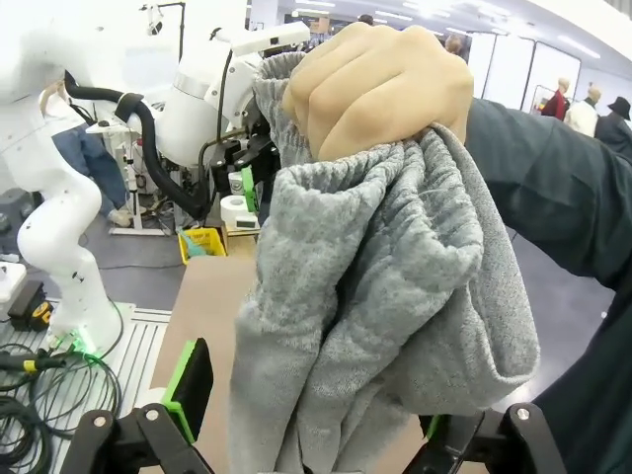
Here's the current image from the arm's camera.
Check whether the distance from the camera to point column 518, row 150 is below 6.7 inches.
no

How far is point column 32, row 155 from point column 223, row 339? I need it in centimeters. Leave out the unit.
53.7

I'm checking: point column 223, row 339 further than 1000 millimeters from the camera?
no

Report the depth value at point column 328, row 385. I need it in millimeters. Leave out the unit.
105

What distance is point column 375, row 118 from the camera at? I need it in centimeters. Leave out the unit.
12.0

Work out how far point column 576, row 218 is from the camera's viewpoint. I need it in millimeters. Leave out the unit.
287

